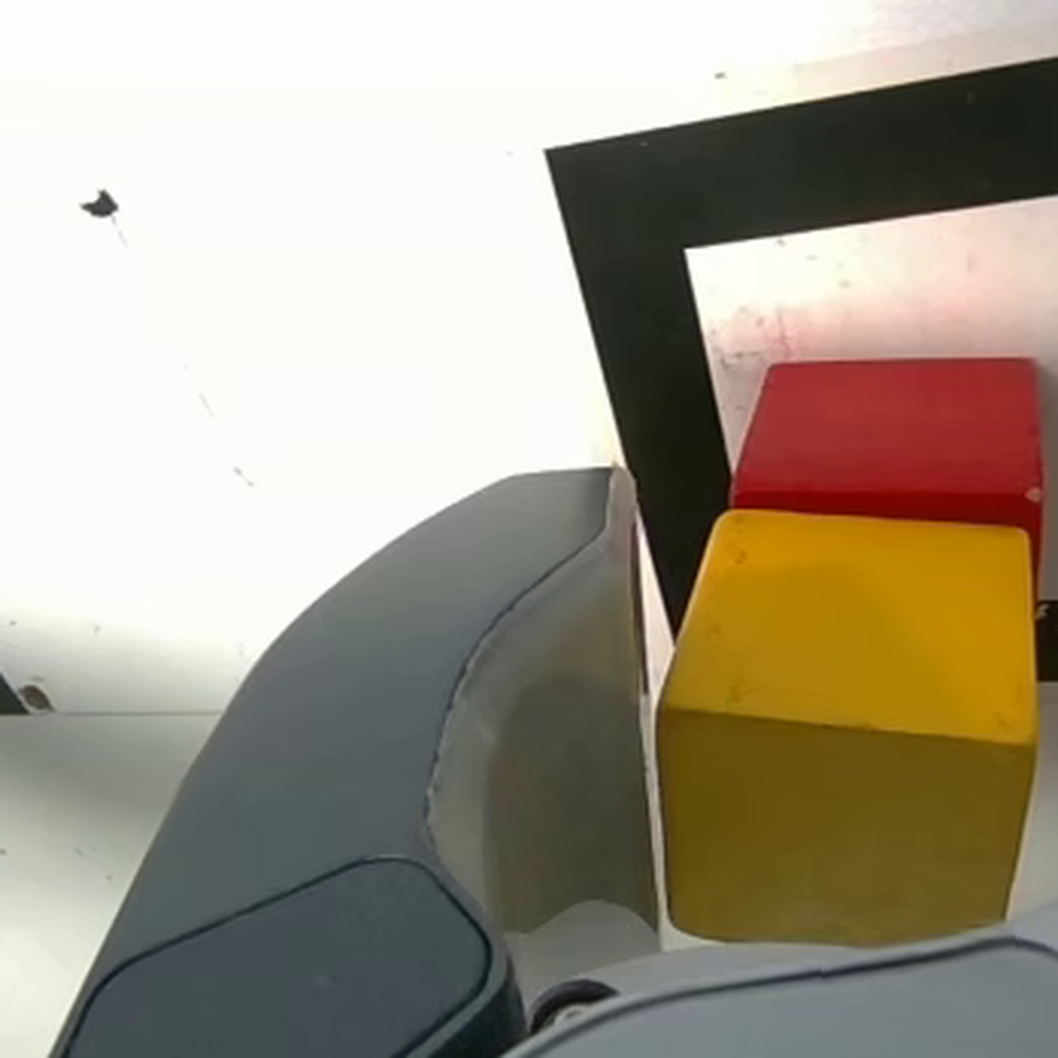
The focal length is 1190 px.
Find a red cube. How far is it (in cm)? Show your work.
Position in the image: (853, 438)
Edges: (760, 408), (1042, 466)
Span in pixels = sqrt((1042 - 760)**2 + (466 - 408)**2) = 288 px
Real span ~ 4.2 cm
Distance from the camera = focal length * real span / span in pixels = 1190 * 4.2 / 288 = 17.4 cm
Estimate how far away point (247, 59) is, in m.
0.179
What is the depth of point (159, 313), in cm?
21.1
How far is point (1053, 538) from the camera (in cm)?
19.6
